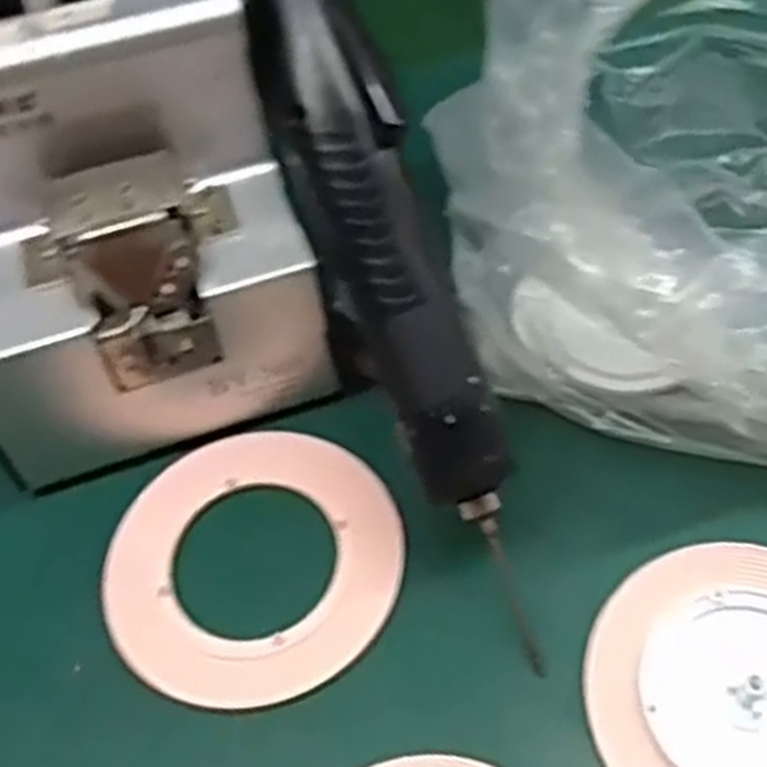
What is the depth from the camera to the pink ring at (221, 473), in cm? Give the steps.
Edge pixels: (101, 572), (404, 570)
Real size across the line of sight ≈ 10.8 cm
Size in the image = √((404 - 101)² + (572 - 570)²) = 303 px
Focal length ≈ 1020 px
Depth = focal length × real size / size in the image = 1020 × 10.8 / 303 = 36.4 cm
